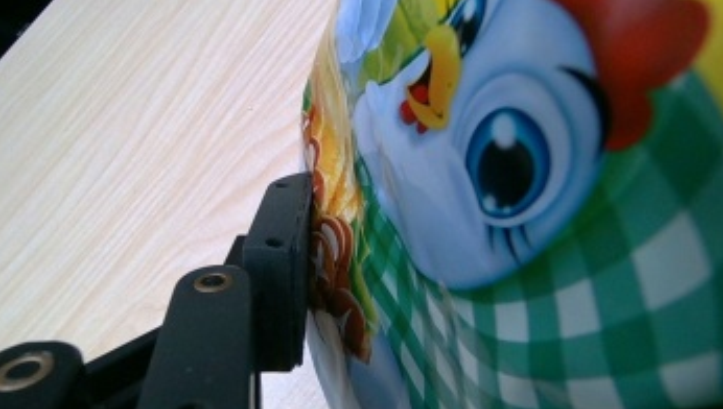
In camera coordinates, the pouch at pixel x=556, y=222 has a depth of 1.9 in.
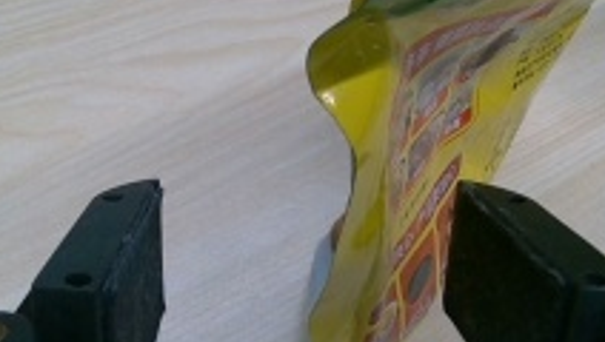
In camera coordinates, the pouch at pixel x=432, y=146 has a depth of 4.3 in.
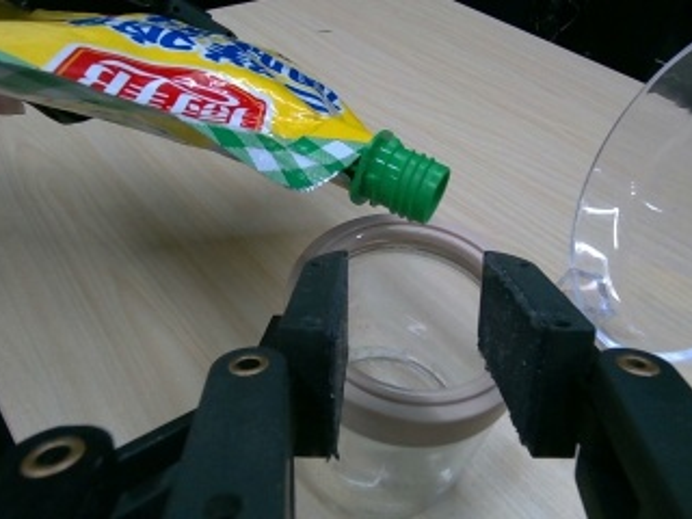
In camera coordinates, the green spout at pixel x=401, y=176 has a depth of 4.5 in.
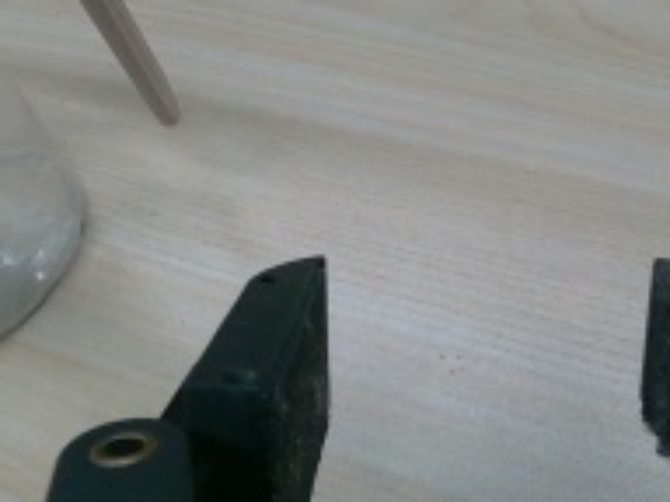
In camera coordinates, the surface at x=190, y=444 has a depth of 2.8 in.
